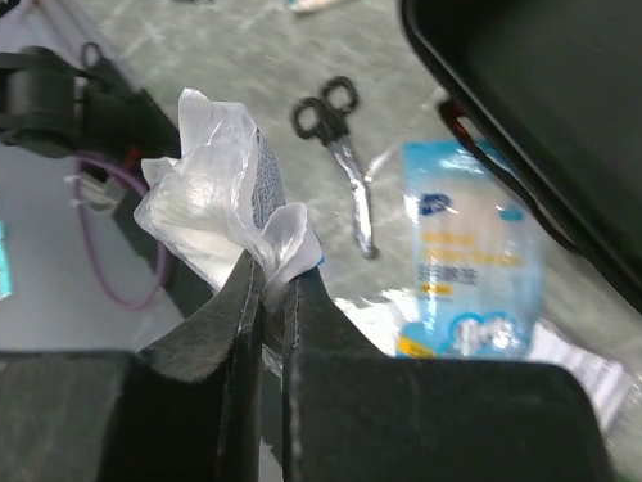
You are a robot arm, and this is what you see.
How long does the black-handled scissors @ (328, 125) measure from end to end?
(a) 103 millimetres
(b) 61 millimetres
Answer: b
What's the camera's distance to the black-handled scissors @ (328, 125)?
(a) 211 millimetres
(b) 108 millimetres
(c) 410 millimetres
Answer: c
